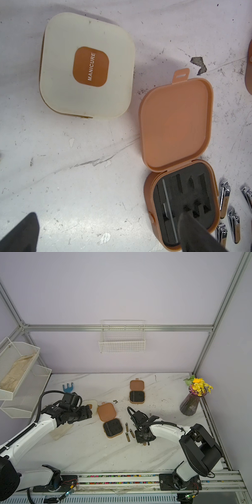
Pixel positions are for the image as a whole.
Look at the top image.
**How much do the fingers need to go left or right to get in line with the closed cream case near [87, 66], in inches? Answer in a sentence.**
The left/right gap between the gripper fingers and the closed cream case near [87, 66] measures 1.1 in to the left.

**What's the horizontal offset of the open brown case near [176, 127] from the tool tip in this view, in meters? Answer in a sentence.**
Compared with the fingertips, the open brown case near [176, 127] sits off to the side by 0.087 m to the right.

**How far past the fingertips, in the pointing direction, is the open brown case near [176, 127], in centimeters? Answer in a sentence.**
Moving straight along its axis, the tool tip reaches the level of the open brown case near [176, 127] after 13.6 cm.

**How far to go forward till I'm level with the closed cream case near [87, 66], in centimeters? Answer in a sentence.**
Looking down the gripper's axis, the fingertips are behind the closed cream case near [87, 66] by 13.8 cm.

